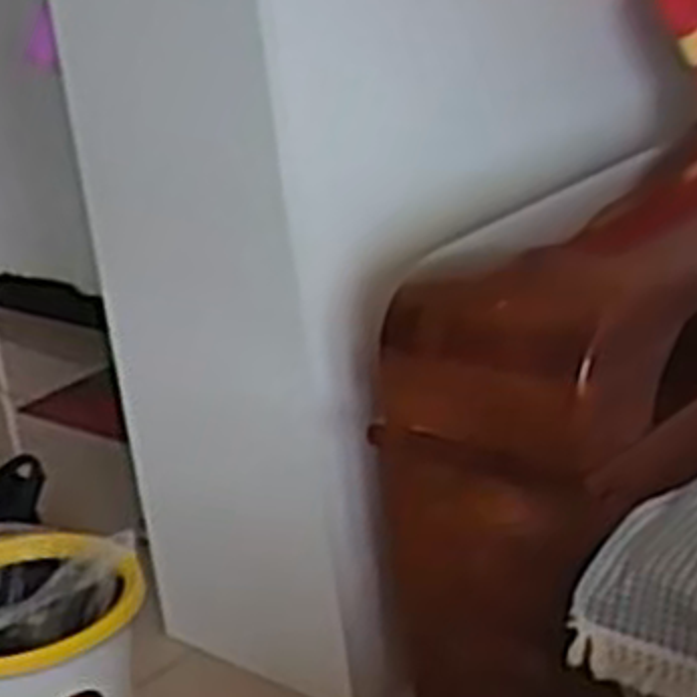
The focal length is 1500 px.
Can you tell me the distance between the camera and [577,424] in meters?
1.18

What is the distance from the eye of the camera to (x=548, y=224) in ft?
4.69

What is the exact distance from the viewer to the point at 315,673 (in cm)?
178.4

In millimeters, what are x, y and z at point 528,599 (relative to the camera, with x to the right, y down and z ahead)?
(153, 213, 1271)

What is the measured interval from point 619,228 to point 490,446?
10.79 inches

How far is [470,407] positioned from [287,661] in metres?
0.68

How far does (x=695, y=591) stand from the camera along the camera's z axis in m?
1.16

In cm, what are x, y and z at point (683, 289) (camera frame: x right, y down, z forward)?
(28.4, -5.0, 127.7)

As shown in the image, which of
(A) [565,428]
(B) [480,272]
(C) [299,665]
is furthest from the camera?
(C) [299,665]

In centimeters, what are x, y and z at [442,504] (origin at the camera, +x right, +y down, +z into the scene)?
(8.4, 14.0, 134.1)

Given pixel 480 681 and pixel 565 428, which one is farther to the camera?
pixel 480 681

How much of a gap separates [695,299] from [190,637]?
35.33 inches

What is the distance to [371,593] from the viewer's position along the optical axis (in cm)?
159.1

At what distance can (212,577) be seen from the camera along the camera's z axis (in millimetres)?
1918

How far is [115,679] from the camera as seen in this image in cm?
147.6

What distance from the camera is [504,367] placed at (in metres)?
1.22

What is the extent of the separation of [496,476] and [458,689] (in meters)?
0.23

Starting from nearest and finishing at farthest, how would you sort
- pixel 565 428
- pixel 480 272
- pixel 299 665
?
pixel 565 428
pixel 480 272
pixel 299 665

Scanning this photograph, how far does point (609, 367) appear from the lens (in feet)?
3.85

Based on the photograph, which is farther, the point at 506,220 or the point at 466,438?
the point at 506,220

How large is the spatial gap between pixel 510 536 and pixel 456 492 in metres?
0.07

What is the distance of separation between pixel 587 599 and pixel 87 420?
1473mm

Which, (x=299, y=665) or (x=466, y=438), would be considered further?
(x=299, y=665)
